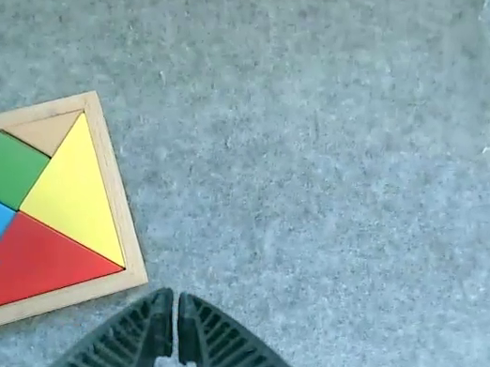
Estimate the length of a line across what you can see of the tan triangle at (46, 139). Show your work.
True span: about 2.3 cm
Opposite edges: (42, 119), (50, 155)
Span in the image = sqrt((50 - 42)^2 + (155 - 119)^2) = 37 px
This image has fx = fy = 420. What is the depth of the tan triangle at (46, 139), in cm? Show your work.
Distance = focal length * true span / span in the image = 420 * 2.3 / 37 = 26.1 cm
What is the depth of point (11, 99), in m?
0.262
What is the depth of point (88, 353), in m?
0.097
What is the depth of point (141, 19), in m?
0.278
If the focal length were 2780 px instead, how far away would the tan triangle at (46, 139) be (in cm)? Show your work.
Distance = focal length * true span / span in the image = 2780 * 2.3 / 37 = 172.8 cm
